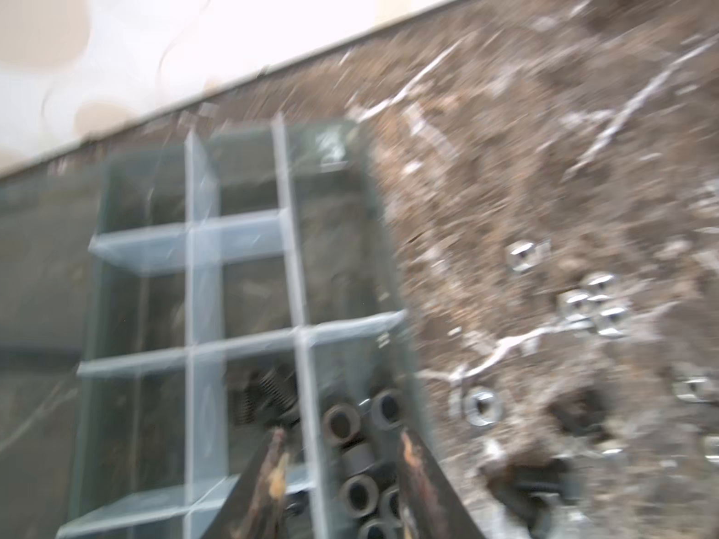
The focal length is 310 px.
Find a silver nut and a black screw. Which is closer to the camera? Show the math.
Silver nut: pixel (523, 254), depth ≈ 25.0 cm
Black screw: pixel (551, 478), depth ≈ 18.9 cm
Compare the depths: 18.9 < 25.0
Closer: black screw
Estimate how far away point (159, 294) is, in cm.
24.0
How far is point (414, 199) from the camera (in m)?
0.269
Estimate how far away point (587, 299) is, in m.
0.236
